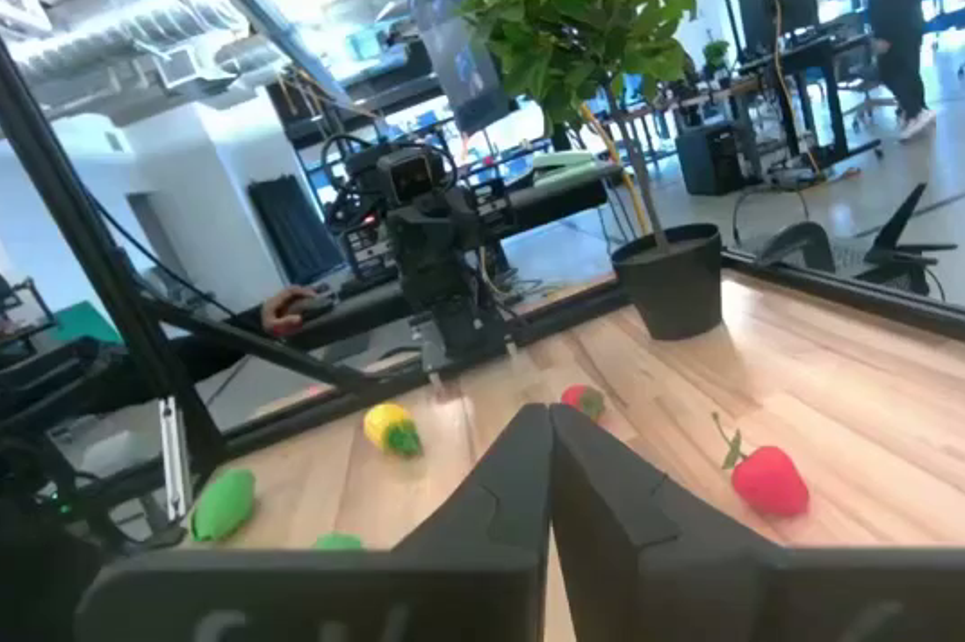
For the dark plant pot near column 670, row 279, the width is 9 centimeters.
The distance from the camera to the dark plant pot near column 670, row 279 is 59 centimeters.
